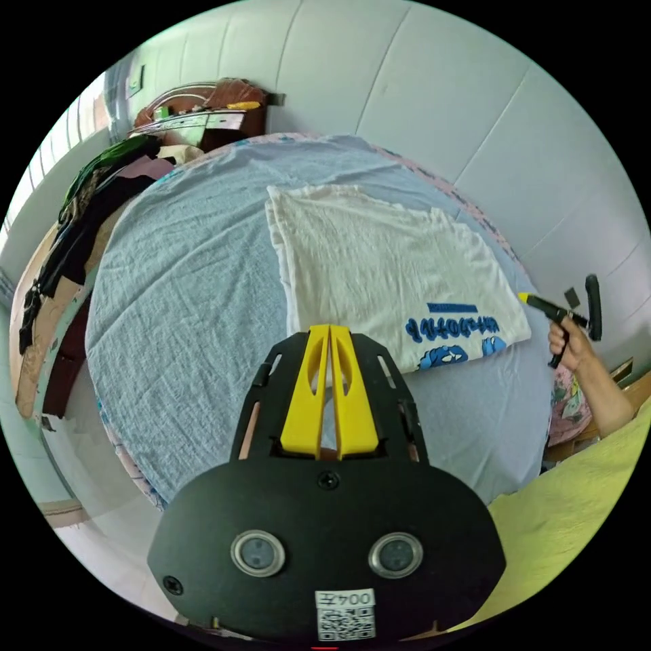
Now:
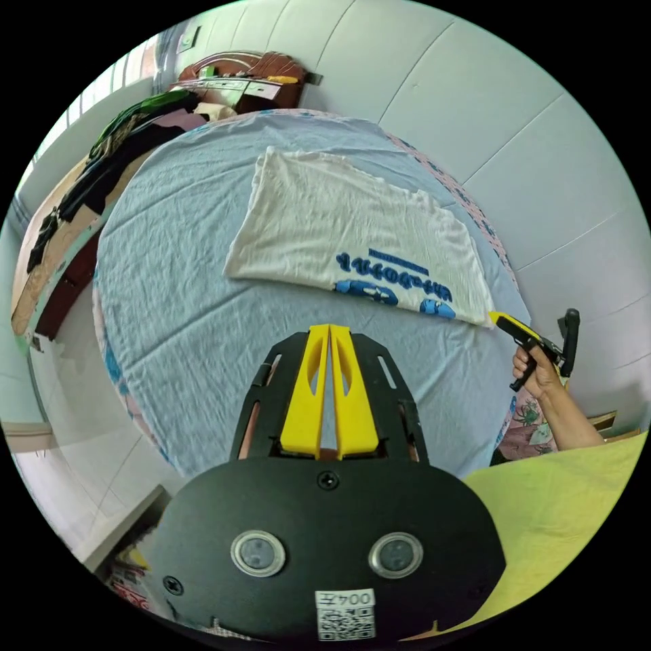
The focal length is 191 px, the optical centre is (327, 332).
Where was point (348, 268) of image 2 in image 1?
[419, 337]
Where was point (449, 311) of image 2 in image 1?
[501, 343]
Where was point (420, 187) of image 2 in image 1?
[430, 203]
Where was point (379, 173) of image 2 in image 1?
[393, 198]
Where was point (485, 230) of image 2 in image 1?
[489, 230]
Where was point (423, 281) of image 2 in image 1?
[476, 320]
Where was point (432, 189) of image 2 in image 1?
[438, 201]
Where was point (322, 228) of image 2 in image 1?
[379, 293]
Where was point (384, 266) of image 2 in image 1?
[445, 319]
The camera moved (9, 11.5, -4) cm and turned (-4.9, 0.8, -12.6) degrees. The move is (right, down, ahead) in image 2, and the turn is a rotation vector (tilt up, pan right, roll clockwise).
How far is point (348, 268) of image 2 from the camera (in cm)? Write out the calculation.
Same point in image 1: (419, 337)
Lens distortion: too large to triangulate
Depth by eye ≈ 29.4 cm
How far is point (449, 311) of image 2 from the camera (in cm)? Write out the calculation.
Same point in image 1: (501, 343)
Lens distortion: too large to triangulate
Depth by eye ≈ 33.5 cm
